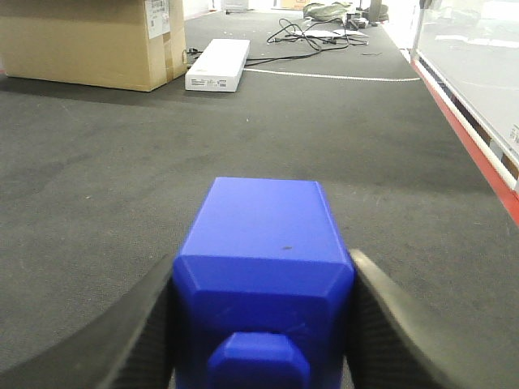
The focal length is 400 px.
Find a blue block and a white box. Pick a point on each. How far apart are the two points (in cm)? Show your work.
Blue block: at (263, 267), depth ~ 9.6 cm
White box: at (216, 70), depth ~ 111.6 cm
Gap across the image ~ 34.9 cm
Depth gap = 111.6 - 9.6 = 102.0 cm
Distance = sqrt(gap across the image**2 + depth gap**2) = sqrt(34.9**2 + 102.0**2) = 107.8 cm
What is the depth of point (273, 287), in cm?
9.1
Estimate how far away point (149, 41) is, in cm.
102.5
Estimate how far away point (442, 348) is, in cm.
7.2
